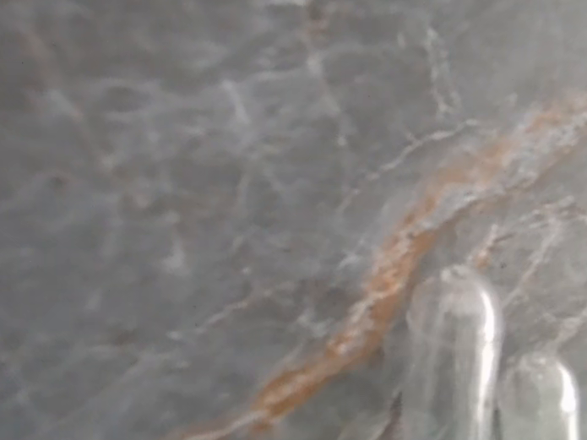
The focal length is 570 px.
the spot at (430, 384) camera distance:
3 in.
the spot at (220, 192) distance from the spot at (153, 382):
1 in.
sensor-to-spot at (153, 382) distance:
3 in.
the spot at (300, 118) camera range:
3 in.
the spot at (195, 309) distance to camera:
3 in.
